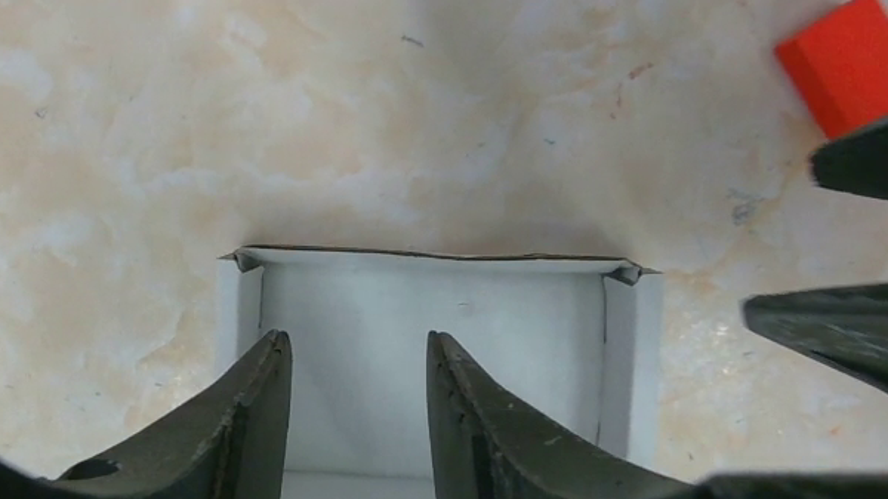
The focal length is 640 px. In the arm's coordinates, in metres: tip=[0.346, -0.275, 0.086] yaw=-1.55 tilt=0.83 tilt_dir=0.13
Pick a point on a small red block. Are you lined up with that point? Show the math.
Small red block: at (854, 70)
Going straight down, the gripper lands at: (379, 314)
Gap right in the image ≈ 0.140 m
Gap up in the image ≈ 0.075 m
Image right, in the arm's axes = (cos(yaw), sin(yaw)) = (cos(-1.55), sin(-1.55)) = (0.021, -1.000)
Image up, in the arm's axes = (-sin(yaw), cos(yaw)) = (1.000, 0.021)
Move = gap right × image right + gap up × image up = 0.140 × (0.021, -1.000) + 0.075 × (1.000, 0.021) = (0.078, -0.138) m
Target = tip + move = (0.346, -0.275) + (0.078, -0.138) = (0.424, -0.413) m
Length of the move = √(0.078² + (-0.138)²) = 0.159 m
Lined up (within 0.02 m)? 0.159 ≥ 0.02, so no
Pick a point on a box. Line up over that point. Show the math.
Box: at (552, 317)
Going straight down, the gripper lands at: (379, 314)
Gap right in the image ≈ 0.057 m
Gap up in the image ≈ 0.000 m
Image right, in the arm's axes = (cos(yaw), sin(yaw)) = (cos(-1.55), sin(-1.55)) = (0.021, -1.000)
Image up, in the arm's axes = (-sin(yaw), cos(yaw)) = (1.000, 0.021)
Move = gap right × image right + gap up × image up = 0.057 × (0.021, -1.000) + 0.000 × (1.000, 0.021) = (0.001, -0.057) m
Target = tip + move = (0.346, -0.275) + (0.001, -0.057) = (0.347, -0.332) m
Length of the move = √(0.001² + (-0.057)²) = 0.057 m
Lined up to begin with (within 0.02 m)? 0.057 ≥ 0.02, so no
